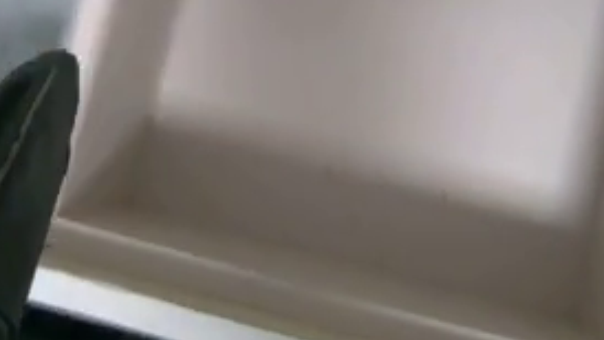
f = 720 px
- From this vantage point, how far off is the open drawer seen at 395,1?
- The open drawer seen at 395,1 sits 51.4 centimetres from the camera.
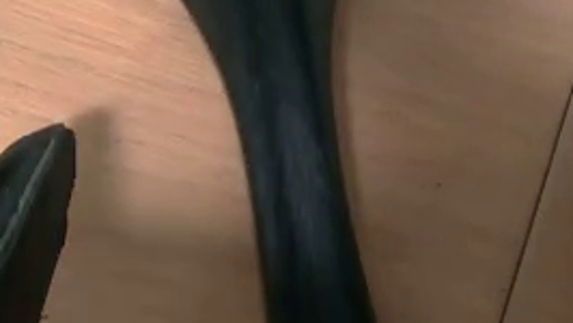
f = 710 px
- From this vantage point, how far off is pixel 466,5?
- Pixel 466,5 sits 14.5 centimetres from the camera.
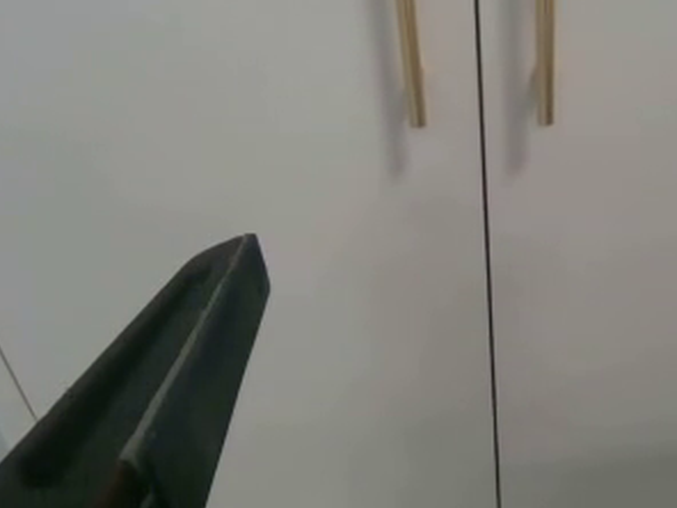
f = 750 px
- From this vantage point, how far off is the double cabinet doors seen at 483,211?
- The double cabinet doors seen at 483,211 sits 51.5 centimetres from the camera.
